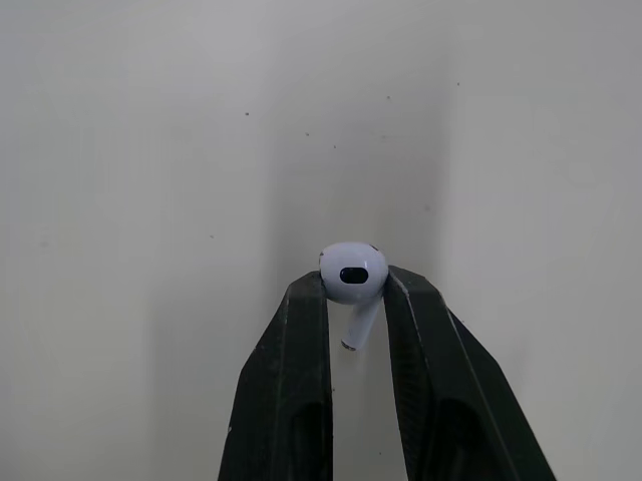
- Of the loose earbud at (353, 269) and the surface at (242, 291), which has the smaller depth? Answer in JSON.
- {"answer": "loose earbud at (353, 269)"}
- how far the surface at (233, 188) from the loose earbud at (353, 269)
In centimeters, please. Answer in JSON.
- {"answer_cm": 4.3}
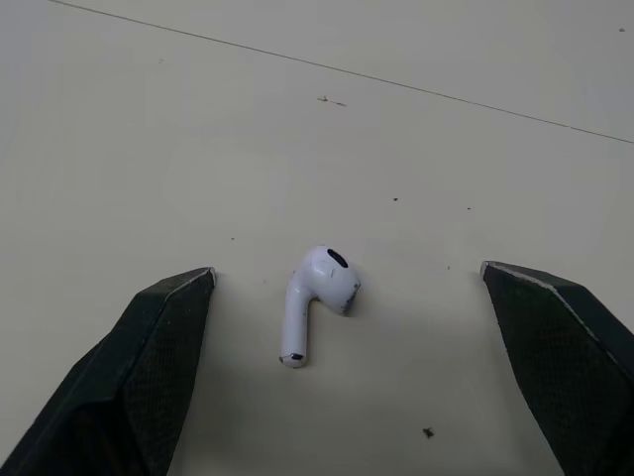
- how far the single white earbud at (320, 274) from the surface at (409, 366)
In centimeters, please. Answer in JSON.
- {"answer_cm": 3.3}
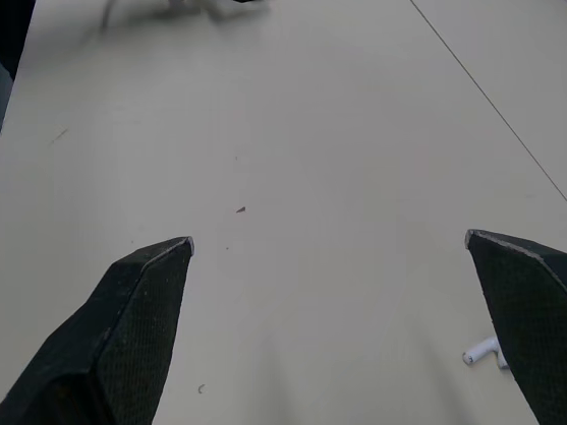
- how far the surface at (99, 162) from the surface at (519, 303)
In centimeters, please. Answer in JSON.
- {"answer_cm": 27.1}
